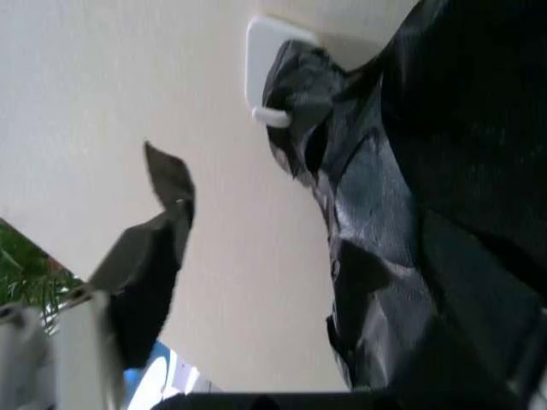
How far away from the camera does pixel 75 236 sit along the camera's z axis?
20.80 inches

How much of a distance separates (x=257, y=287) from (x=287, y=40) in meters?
0.226

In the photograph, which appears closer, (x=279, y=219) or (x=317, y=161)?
(x=317, y=161)

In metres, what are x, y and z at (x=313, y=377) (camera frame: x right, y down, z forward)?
(0.060, 0.179, 0.388)

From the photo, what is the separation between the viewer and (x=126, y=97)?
0.275 meters

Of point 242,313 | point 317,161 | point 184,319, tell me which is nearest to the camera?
point 317,161

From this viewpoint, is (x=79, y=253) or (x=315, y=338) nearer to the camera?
(x=315, y=338)

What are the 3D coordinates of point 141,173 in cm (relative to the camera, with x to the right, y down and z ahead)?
(-15.3, -3.0, 32.8)

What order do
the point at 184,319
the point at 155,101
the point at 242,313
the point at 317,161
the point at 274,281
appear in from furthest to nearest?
the point at 184,319, the point at 242,313, the point at 274,281, the point at 155,101, the point at 317,161

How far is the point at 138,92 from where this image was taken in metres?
0.261

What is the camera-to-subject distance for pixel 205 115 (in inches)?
9.29

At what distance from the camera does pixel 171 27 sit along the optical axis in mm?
209

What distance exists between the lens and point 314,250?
0.258m

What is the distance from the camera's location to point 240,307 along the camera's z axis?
0.381 meters

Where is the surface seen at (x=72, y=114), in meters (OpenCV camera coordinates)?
(-0.244, -0.086, 0.338)

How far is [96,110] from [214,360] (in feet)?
1.266

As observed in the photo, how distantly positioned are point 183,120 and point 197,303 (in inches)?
10.38

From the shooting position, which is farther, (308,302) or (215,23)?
(308,302)

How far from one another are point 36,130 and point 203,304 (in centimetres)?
30.8

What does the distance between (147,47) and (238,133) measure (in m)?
0.094

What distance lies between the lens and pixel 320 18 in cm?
15.8

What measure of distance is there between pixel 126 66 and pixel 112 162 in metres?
0.132

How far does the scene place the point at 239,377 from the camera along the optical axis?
1.700 feet
